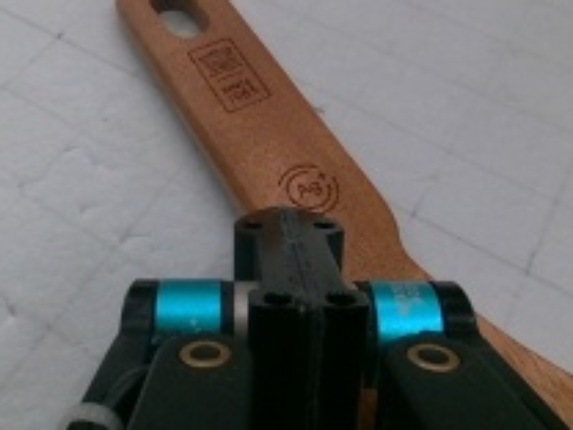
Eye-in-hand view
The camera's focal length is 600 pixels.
### What depth does the camera see the surface at (174, 296) at (cm)?
7.6 cm

### From this vantage point, how far off is the surface at (81, 119) (cm)?
13.1 cm

### What is the depth value of the surface at (103, 81) (cm)?
13.8 cm

### Which sits in front relative to the camera, the surface at (546, 285) or the surface at (519, 37)?
The surface at (546, 285)

### what is distance of the surface at (238, 263) to the camera
Give it in cm.
9.3 cm

### Could you check if the surface at (271, 232) is closer to the camera than 14 cm? Yes or no?
Yes

